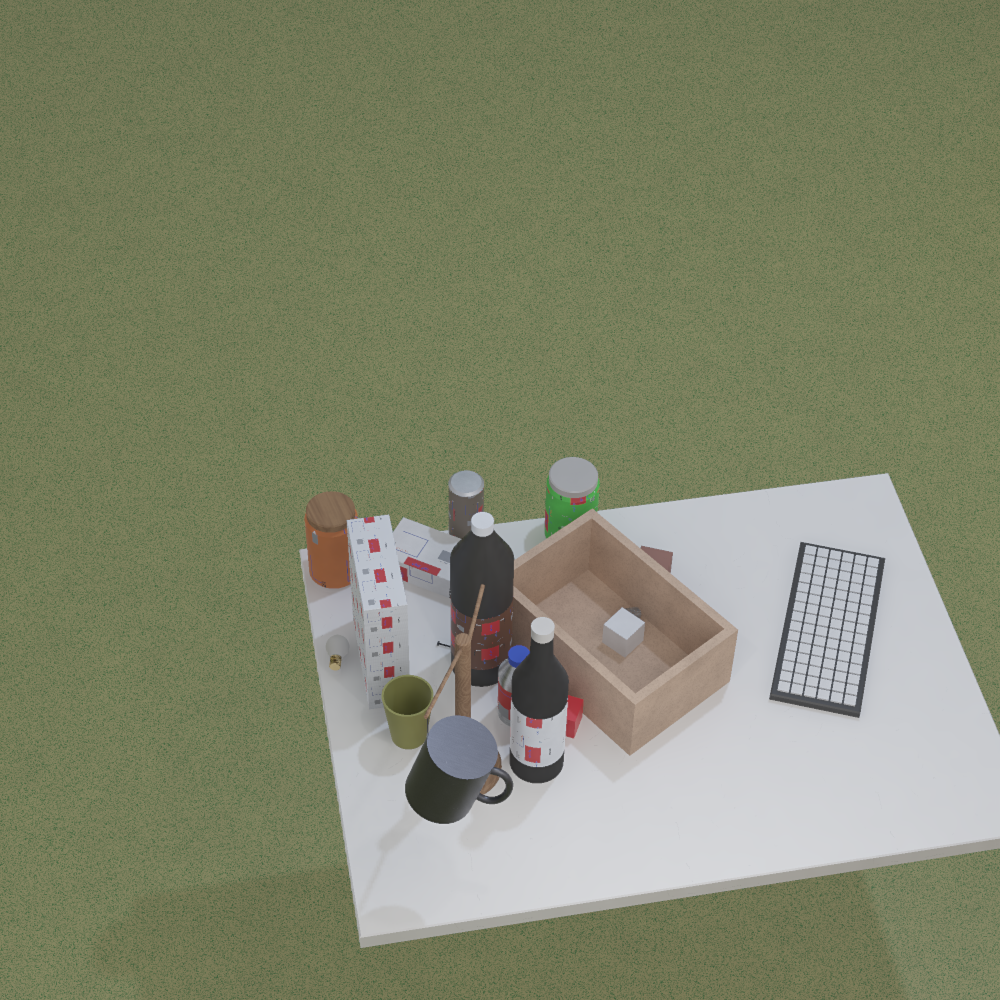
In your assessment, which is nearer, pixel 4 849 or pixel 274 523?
pixel 4 849

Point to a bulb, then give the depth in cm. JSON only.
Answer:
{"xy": [336, 650], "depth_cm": 291.2}

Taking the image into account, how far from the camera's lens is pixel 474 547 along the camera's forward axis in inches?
107.08

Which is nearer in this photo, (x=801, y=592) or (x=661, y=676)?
(x=661, y=676)

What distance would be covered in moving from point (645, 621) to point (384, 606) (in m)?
0.461

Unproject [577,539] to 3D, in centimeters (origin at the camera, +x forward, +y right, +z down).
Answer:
(297.5, 11.4, 5.8)

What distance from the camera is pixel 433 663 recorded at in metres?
2.934

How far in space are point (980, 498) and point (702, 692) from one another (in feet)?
5.129

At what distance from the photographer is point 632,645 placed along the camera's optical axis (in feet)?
9.644

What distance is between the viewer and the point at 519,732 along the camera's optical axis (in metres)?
2.725

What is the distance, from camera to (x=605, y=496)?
13.859 ft

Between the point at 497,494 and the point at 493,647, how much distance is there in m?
1.397

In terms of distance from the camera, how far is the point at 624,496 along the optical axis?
422.5 centimetres

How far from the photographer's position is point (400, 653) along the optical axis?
2.795 metres

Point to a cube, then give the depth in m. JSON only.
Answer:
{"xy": [623, 632], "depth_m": 2.919}

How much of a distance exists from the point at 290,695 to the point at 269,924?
0.497 metres

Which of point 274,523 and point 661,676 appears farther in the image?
point 274,523

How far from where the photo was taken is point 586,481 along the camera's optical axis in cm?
299.5

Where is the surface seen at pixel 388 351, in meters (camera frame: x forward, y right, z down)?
(4.509, -0.249, -0.331)
